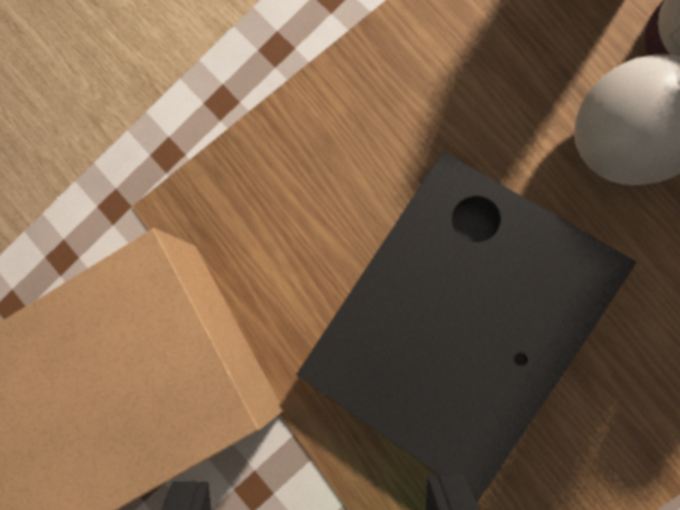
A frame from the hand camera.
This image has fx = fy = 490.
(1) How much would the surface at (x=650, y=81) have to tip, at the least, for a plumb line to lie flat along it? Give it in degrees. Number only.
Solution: 65
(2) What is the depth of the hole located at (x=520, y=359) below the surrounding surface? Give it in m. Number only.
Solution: 0.005
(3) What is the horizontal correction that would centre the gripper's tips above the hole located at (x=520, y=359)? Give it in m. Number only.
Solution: 0.090
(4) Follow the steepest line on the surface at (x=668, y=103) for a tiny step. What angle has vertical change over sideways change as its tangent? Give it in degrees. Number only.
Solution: 10
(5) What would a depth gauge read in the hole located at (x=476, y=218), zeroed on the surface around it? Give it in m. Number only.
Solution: 0.016
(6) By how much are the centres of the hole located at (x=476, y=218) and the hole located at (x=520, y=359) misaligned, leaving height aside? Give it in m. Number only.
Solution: 0.081
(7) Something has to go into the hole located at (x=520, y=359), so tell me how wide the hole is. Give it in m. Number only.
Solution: 0.007
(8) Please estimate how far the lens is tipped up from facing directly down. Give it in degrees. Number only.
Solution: 10
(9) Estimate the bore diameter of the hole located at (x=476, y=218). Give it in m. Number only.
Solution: 0.027
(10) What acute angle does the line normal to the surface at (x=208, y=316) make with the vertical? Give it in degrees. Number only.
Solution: 89
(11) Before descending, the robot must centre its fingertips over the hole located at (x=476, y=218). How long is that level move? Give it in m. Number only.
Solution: 0.120
